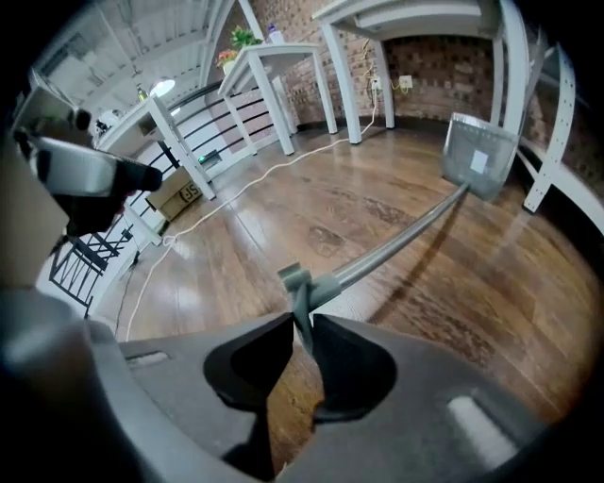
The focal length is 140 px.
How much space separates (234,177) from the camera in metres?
1.00

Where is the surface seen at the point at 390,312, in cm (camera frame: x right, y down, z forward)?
(14.6, 11.5, 20.5)

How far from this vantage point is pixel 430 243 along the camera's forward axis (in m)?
0.25

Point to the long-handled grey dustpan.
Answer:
(479, 160)

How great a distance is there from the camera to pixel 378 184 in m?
0.42

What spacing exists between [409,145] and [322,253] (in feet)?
2.59

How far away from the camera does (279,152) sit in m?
1.06

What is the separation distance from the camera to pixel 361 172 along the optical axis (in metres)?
0.49

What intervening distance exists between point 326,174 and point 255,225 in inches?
13.81

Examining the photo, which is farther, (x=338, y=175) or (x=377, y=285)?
(x=338, y=175)

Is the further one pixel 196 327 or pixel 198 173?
pixel 198 173

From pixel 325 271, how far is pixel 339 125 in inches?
63.29

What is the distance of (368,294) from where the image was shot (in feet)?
0.77

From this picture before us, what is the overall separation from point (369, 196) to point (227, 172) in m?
1.41

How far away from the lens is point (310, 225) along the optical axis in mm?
385

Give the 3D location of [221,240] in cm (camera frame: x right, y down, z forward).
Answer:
(-30.2, -1.6, 48.3)

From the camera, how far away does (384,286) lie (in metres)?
0.23

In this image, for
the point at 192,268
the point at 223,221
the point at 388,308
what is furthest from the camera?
the point at 223,221
